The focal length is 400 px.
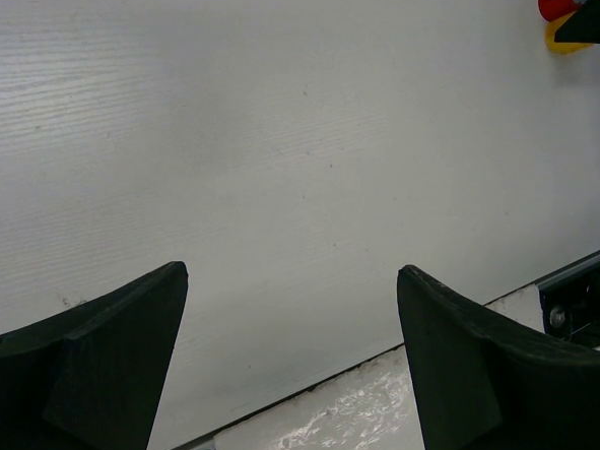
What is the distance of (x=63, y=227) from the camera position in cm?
28.6

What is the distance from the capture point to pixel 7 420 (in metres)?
0.063

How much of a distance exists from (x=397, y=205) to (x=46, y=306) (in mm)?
311

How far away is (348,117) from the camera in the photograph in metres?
0.371

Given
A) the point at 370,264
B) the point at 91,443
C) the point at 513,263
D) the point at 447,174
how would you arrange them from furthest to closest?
the point at 513,263 → the point at 447,174 → the point at 370,264 → the point at 91,443

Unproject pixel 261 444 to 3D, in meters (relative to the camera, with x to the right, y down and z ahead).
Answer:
(-0.034, 0.195, 0.350)

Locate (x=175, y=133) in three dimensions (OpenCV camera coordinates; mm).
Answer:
(-98, -72, 312)

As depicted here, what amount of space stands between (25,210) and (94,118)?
0.081 m

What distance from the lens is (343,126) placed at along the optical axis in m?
0.369

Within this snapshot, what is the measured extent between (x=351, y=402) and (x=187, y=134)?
0.290 metres

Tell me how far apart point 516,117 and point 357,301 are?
0.287m

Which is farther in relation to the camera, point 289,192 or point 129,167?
point 289,192

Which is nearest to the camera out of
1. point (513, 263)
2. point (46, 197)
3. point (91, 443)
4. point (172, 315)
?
point (91, 443)

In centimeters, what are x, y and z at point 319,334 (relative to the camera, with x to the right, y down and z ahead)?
(1.8, 10.2, 36.9)

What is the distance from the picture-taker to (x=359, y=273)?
38.3cm

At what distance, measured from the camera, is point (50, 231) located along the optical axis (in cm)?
28.2

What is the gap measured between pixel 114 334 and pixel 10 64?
10.60 inches

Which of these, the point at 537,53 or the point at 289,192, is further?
the point at 537,53

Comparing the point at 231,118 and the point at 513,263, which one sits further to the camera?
the point at 513,263

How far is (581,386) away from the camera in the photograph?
49mm

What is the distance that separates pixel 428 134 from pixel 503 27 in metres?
0.164

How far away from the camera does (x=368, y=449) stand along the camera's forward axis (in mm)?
394

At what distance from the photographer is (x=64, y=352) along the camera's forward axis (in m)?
0.075
